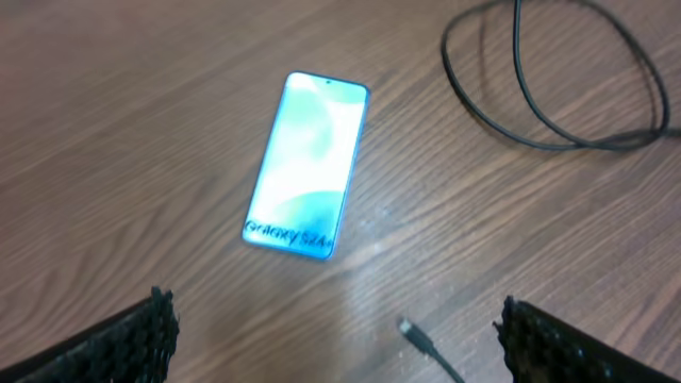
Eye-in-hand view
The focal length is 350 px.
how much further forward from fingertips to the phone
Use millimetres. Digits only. 208
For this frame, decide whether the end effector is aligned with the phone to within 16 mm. no
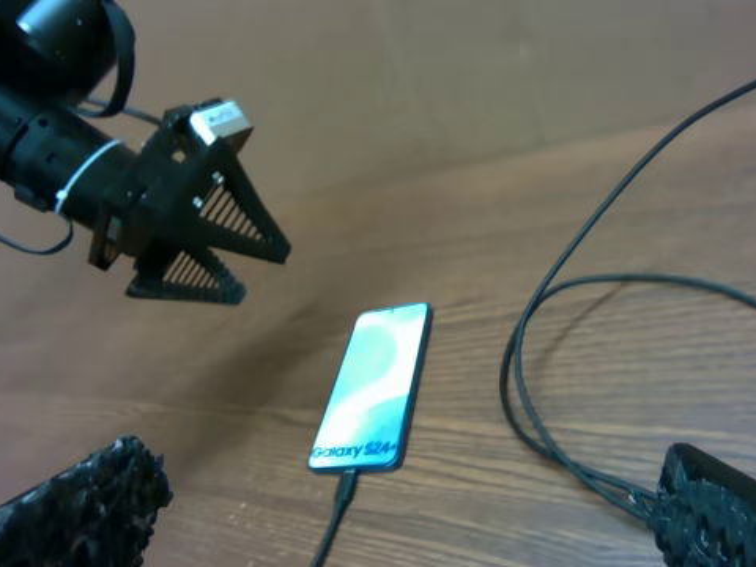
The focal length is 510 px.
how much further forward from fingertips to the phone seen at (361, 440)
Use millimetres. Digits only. 216
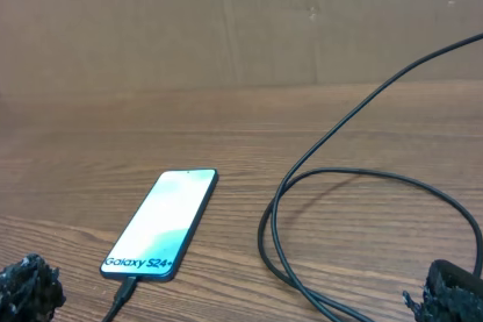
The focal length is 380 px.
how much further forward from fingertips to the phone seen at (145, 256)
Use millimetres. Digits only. 199
